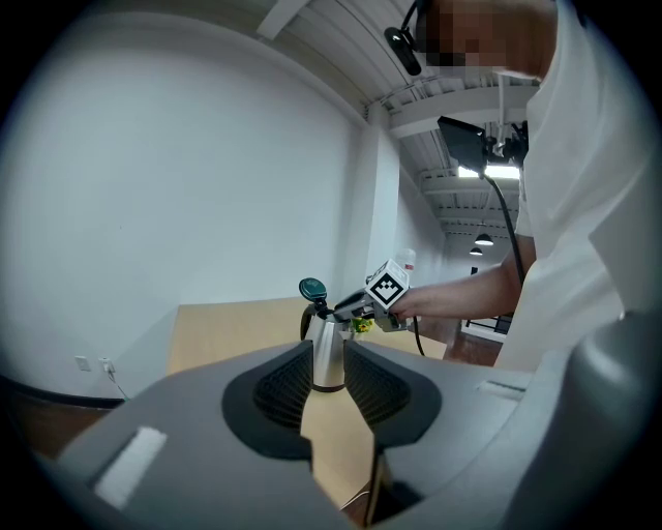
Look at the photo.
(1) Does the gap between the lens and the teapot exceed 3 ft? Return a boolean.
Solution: false
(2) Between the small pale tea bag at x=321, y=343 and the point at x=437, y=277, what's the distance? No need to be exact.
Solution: I can't find the small pale tea bag in this picture.
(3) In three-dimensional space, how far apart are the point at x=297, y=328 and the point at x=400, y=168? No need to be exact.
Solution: roughly 8 ft
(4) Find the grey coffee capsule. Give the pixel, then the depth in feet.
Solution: I can't tell, because I don't see any grey coffee capsule.
